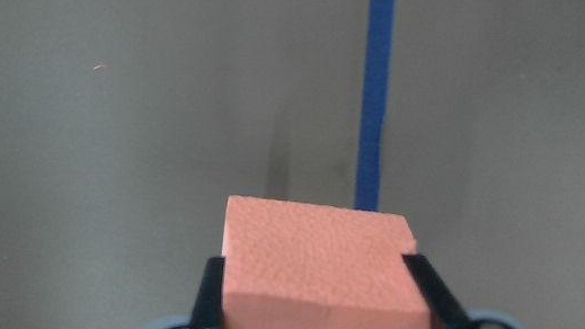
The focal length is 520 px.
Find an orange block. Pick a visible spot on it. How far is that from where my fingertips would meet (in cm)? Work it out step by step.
Where the fingertips would meet: at (316, 284), depth ≈ 16.0 cm
Orange block: at (321, 291), depth ≈ 12.0 cm
Forward = object depth − fingertip depth = 12.0 − 16.0 = -4.0 cm
Right of the fingertips ≈ -0.2 cm
Down from the fingertips ≈ -1.3 cm
Total distance = √(forward² + right² + down²) = √((-4.0)² + (-0.2)² + (-1.3)²) = 4.2 cm
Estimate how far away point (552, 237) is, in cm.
21.8
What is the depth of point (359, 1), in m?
0.208
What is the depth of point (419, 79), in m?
0.211
